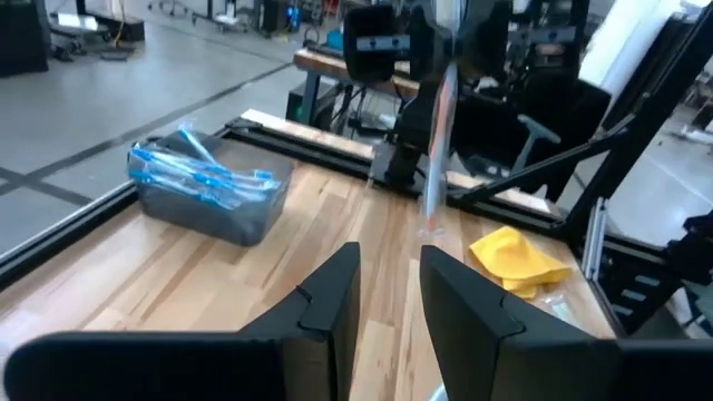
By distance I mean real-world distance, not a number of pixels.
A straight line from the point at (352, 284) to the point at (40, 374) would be 5.5cm long.
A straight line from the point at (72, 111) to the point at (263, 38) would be 380.0cm long.
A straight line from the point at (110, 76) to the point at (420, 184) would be 356.1cm long.
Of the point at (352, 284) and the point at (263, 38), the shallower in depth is the point at (352, 284).
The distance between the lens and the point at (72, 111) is 249.4cm.
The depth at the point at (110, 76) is 319.1cm.
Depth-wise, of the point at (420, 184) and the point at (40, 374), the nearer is the point at (40, 374).
